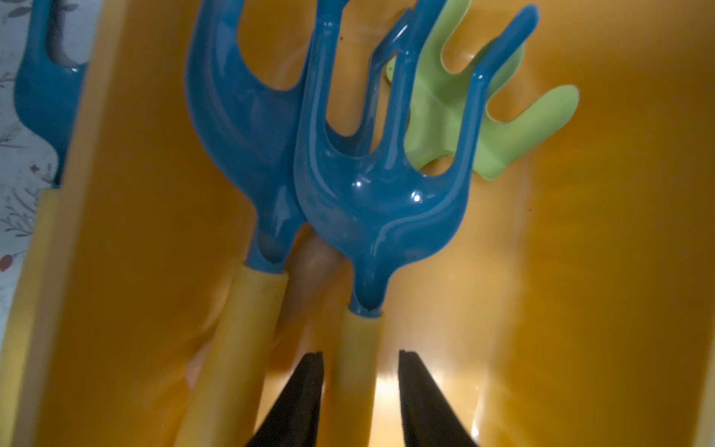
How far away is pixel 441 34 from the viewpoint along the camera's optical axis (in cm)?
10.6

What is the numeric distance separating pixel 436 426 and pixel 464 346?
0.073 metres

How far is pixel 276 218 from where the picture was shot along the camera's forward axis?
91mm

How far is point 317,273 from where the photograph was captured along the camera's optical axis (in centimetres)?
11.9

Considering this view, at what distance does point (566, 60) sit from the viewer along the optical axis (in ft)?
0.339

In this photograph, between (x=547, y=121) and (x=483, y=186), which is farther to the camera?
(x=483, y=186)

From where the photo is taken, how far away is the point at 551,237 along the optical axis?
0.112 metres

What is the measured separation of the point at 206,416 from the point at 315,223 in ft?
0.213

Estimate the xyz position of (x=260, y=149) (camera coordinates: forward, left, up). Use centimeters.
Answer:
(8.7, 3.4, 2.4)

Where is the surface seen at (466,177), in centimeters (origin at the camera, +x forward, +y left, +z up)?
(9.5, -4.1, 1.6)

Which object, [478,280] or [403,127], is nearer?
[403,127]

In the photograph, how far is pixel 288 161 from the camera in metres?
0.089

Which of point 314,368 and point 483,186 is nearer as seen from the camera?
point 314,368

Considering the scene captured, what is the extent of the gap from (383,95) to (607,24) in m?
0.084

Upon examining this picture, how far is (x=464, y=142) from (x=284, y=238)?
75 millimetres

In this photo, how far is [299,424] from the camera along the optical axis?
6.4 cm

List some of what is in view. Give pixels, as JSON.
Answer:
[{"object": "storage box", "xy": [600, 289]}]

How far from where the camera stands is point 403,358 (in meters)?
0.090
